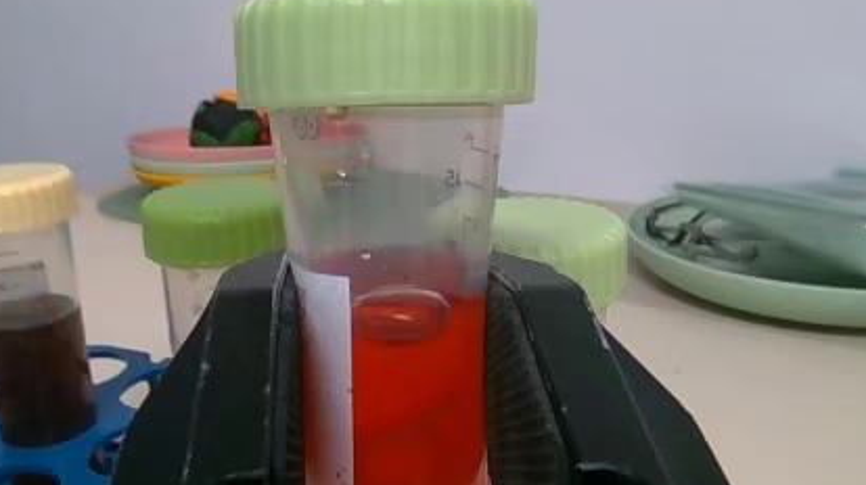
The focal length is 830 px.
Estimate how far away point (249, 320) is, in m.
0.081
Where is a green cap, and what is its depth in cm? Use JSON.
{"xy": [358, 42], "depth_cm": 7.6}
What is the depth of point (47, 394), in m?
0.219
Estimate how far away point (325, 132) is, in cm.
8.2
